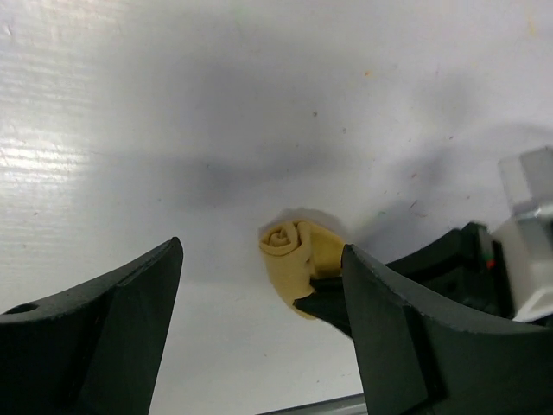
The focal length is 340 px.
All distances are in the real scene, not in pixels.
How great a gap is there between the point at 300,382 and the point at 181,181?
0.23 meters

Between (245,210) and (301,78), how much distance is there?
0.09 metres

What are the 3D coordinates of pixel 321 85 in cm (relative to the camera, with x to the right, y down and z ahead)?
(2.9, -7.8, 21.1)

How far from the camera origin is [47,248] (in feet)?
0.63

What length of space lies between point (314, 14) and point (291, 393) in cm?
32.1

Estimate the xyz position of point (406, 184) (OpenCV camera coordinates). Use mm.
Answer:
(105, -20, 269)

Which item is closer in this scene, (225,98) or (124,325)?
(124,325)

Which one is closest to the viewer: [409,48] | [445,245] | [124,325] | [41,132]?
[124,325]

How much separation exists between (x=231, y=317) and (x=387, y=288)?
0.19 metres

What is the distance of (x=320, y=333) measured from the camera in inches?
12.02

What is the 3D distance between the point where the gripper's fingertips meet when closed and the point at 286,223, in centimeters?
9.3

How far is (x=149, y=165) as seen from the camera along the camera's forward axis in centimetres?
19.4

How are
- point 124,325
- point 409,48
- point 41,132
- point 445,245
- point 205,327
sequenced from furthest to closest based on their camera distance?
point 205,327 → point 409,48 → point 445,245 → point 41,132 → point 124,325

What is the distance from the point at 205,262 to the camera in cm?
23.4

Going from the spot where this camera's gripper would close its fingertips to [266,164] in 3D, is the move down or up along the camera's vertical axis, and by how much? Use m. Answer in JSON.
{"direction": "up", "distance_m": 0.047}

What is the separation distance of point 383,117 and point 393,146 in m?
0.03

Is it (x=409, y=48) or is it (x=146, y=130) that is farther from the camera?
(x=409, y=48)

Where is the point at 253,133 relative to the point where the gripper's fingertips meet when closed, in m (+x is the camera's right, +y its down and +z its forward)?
(-0.007, -0.065, 0.059)

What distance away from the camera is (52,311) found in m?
0.07

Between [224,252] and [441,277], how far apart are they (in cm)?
13.7

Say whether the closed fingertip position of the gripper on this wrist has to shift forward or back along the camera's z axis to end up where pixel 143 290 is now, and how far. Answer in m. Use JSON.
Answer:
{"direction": "back", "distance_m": 0.043}

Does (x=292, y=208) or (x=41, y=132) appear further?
(x=292, y=208)

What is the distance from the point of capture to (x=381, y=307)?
0.10 m

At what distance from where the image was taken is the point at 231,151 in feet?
0.68

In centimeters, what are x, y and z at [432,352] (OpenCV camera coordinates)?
(3.0, 2.8, 6.5)

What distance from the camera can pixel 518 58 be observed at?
25.7 centimetres

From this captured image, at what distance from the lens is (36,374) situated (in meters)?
0.06
